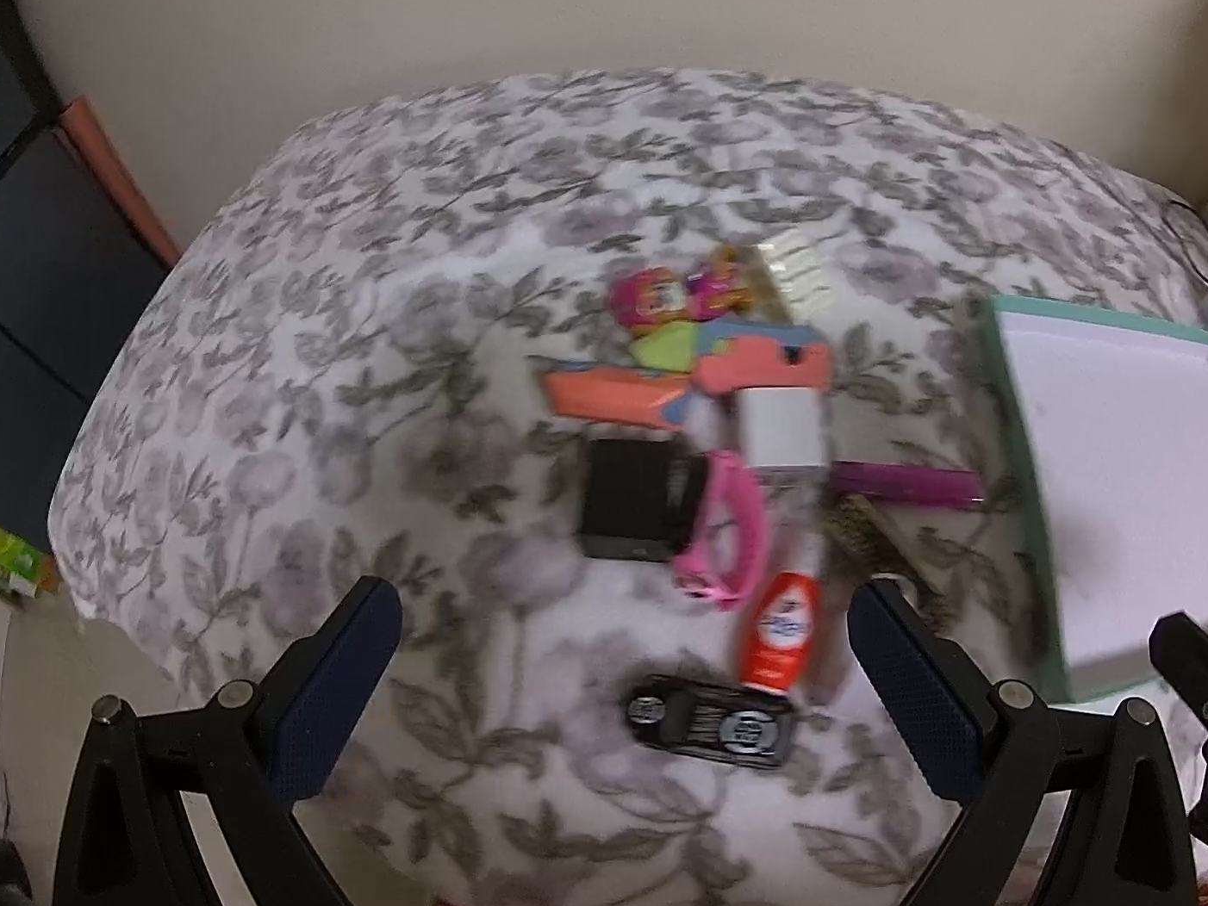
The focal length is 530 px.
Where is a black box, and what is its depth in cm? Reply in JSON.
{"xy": [638, 511], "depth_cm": 23.8}
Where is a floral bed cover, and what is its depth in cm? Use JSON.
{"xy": [364, 323], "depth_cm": 37.5}
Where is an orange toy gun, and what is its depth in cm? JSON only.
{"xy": [624, 389], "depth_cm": 27.3}
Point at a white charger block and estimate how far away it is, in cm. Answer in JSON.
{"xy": [782, 431], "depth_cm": 25.1}
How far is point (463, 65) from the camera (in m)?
0.566
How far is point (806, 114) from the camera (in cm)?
42.5
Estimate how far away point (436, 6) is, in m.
0.489
